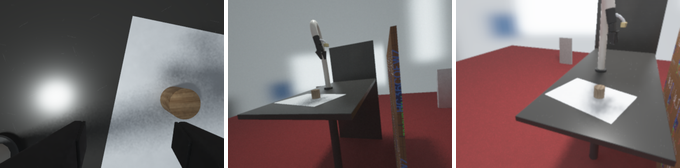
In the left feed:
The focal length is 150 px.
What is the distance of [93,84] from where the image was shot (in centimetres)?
36.5

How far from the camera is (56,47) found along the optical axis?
1.184 feet

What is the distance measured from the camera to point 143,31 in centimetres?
35.7

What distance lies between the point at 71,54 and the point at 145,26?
183 mm

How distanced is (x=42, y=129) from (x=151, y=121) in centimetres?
26.2

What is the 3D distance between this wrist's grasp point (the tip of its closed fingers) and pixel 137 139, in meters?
0.305

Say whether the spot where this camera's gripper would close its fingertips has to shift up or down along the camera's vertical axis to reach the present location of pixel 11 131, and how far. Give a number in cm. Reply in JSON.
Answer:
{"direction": "down", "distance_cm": 8.6}

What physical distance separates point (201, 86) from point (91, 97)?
26.1 cm

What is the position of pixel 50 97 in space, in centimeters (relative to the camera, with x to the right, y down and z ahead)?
(-14.6, 3.3, 36.8)

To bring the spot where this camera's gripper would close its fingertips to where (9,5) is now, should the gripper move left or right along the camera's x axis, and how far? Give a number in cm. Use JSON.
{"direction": "left", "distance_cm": 24.8}

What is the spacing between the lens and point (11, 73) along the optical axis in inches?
14.38

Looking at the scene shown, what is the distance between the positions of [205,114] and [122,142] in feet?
0.684

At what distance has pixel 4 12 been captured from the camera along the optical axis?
0.358 metres

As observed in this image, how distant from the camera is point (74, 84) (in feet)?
1.199

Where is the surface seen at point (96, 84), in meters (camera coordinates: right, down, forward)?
(-0.037, 0.003, 0.365)

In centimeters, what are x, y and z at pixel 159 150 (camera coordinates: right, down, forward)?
(11.3, 16.0, 37.2)

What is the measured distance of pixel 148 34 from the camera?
357 mm

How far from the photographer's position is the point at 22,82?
36.6 centimetres

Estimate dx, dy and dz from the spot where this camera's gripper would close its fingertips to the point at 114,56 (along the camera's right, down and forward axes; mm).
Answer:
(-5, -94, 272)

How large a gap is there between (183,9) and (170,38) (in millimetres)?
73

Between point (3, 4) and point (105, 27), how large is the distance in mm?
242

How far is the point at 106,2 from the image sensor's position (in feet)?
1.162
